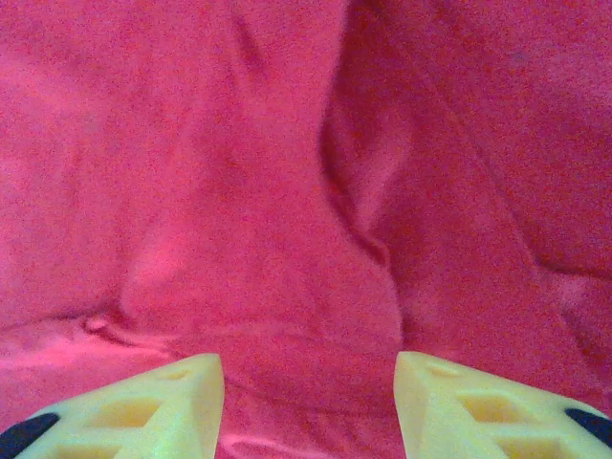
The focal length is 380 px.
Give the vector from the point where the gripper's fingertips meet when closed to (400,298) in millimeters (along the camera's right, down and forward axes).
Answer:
(31, -12, 33)

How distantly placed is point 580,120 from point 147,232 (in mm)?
156

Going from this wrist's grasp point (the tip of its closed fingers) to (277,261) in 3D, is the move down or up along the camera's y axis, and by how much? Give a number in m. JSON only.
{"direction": "up", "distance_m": 0.024}

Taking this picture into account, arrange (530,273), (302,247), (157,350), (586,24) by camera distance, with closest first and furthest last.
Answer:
(586,24), (530,273), (302,247), (157,350)

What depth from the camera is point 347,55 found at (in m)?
0.107

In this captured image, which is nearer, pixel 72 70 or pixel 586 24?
pixel 586 24

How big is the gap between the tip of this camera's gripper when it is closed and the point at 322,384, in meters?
0.064

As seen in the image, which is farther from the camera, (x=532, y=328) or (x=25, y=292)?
(x=25, y=292)

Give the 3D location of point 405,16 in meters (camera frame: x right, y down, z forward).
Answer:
(0.028, -0.057, 0.099)

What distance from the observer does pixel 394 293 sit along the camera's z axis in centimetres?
12.6

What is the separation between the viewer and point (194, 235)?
152mm

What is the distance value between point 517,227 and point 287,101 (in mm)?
78

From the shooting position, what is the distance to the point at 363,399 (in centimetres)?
14.4

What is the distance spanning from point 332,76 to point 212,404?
9.4cm

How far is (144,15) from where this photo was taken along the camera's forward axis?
0.130m

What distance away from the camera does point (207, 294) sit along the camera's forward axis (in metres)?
0.158

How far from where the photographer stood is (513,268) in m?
0.108

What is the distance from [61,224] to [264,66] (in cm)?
13.6

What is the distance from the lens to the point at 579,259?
10.1 cm

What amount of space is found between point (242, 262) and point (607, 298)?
0.115 metres

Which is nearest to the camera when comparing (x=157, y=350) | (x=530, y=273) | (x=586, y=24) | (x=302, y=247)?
(x=586, y=24)

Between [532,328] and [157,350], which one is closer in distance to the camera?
[532,328]

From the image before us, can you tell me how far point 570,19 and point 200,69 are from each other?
0.347ft

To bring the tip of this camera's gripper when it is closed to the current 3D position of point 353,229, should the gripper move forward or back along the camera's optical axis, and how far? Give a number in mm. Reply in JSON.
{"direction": "forward", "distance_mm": 31}

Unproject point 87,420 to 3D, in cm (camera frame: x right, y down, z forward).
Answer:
(-3.6, 3.2, 6.2)

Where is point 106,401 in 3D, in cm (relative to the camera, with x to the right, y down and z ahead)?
(-3.6, 3.1, 6.9)

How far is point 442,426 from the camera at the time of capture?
63 mm
